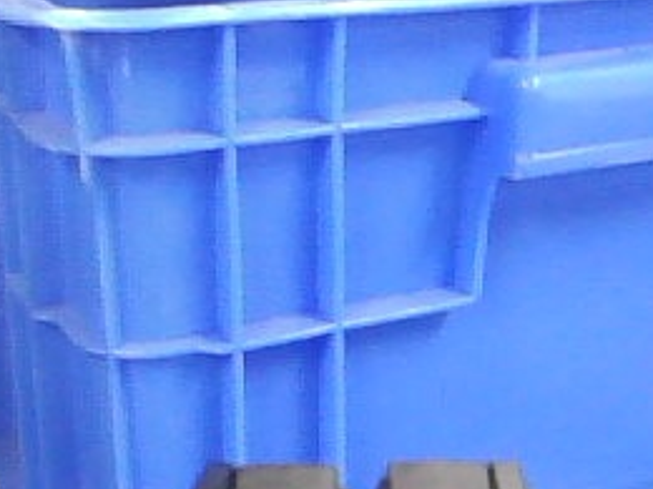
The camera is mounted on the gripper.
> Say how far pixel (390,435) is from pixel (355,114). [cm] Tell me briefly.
approx 9.0cm
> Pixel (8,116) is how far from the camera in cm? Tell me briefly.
It's 30.3cm away.
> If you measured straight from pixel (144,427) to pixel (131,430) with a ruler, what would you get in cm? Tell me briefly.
Best guess: 0.3cm.
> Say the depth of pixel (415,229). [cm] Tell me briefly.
Looks like 31.3cm.
